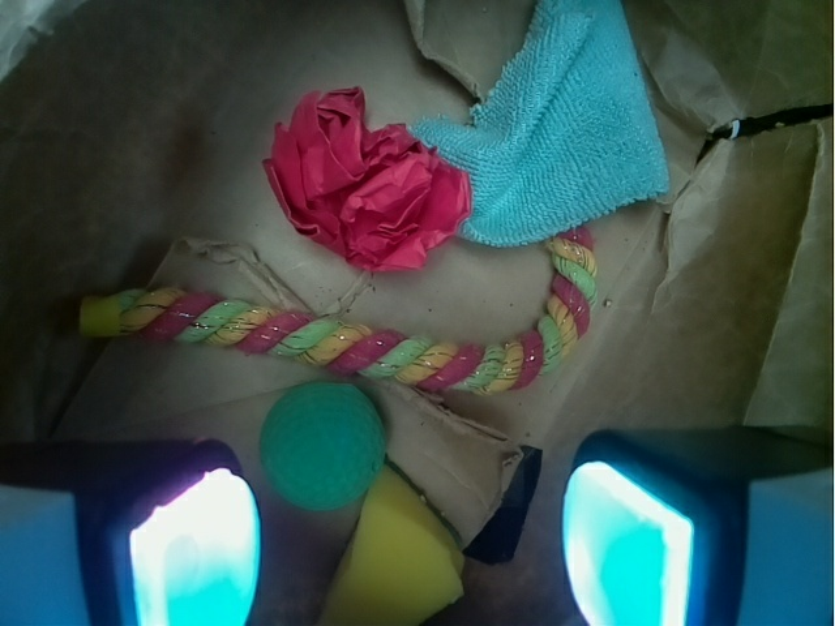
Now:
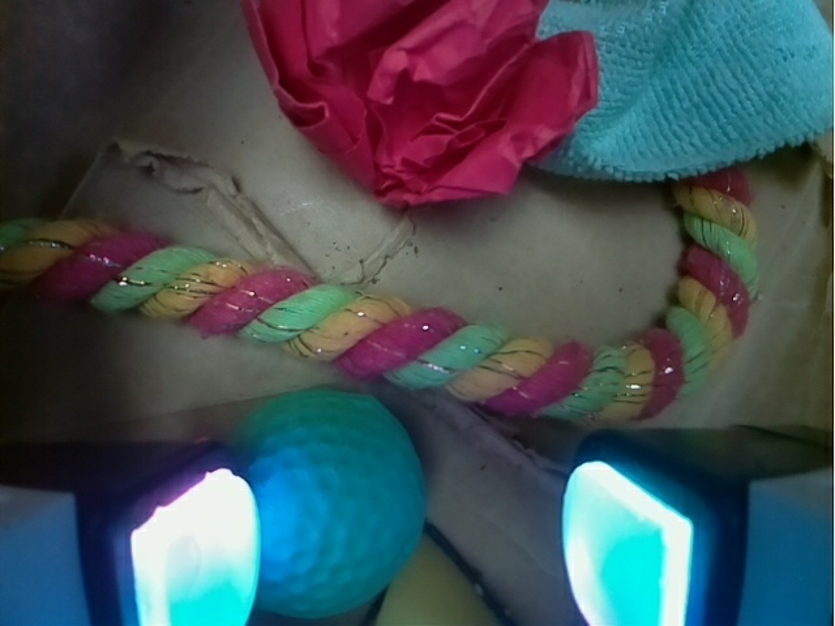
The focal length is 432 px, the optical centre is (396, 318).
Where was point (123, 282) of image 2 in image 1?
[196, 326]
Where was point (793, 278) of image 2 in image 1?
[633, 289]
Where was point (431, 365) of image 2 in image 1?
[384, 364]
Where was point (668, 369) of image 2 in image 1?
[532, 357]
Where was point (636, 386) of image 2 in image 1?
[509, 369]
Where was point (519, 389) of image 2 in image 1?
[437, 375]
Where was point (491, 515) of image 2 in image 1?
[429, 453]
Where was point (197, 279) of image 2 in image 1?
[243, 322]
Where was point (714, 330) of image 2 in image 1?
[564, 330]
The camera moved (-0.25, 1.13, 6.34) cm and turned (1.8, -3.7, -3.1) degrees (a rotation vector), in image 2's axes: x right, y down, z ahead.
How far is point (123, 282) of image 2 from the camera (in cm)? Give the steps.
In image 1: (196, 326)
Lens distortion: too large to triangulate
Depth by eye ≈ 8.7 cm
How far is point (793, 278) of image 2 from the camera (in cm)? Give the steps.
In image 1: (633, 289)
Lens distortion: too large to triangulate
Depth by eye ≈ 12.2 cm
